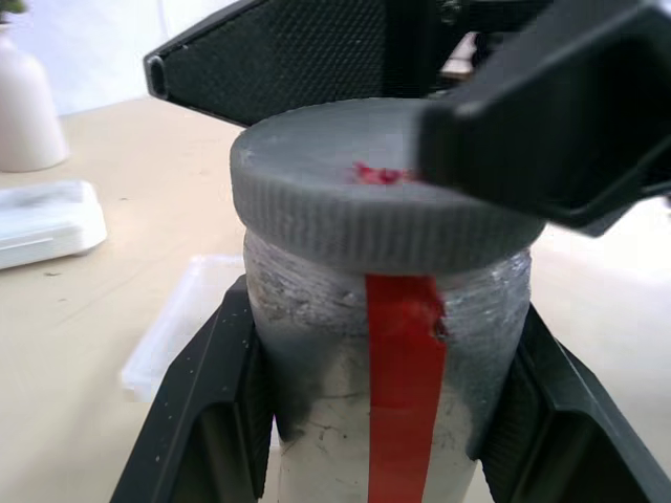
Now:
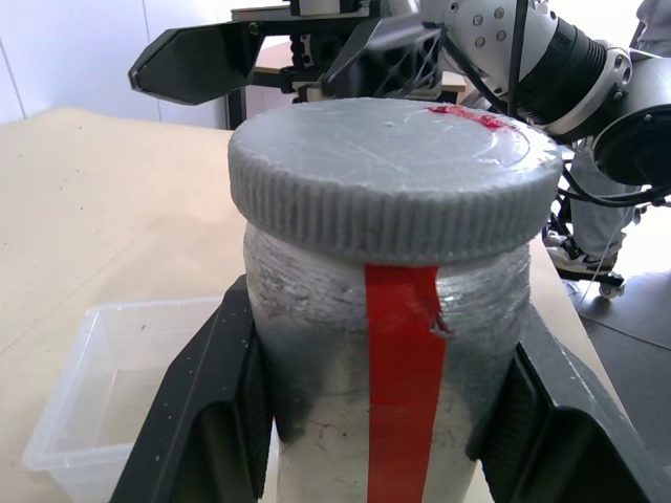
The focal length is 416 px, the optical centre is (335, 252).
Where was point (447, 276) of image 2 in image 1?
moved
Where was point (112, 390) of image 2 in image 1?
hidden
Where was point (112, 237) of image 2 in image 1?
hidden
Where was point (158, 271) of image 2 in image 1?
hidden
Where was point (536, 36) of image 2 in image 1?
out of view
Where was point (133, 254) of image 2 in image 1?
hidden
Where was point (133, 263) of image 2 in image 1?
hidden
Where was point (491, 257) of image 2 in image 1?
on the gripper
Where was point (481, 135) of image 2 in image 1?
moved
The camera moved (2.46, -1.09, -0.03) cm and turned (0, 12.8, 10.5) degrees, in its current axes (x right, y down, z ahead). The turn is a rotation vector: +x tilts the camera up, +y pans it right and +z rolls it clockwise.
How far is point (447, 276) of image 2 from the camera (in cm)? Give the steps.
Same point in image 1: it moved, so can't triangulate
Estimated depth: about 5.4 cm
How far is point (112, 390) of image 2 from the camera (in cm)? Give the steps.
Same point in image 1: hidden, so can't triangulate
Estimated depth: about 26.1 cm
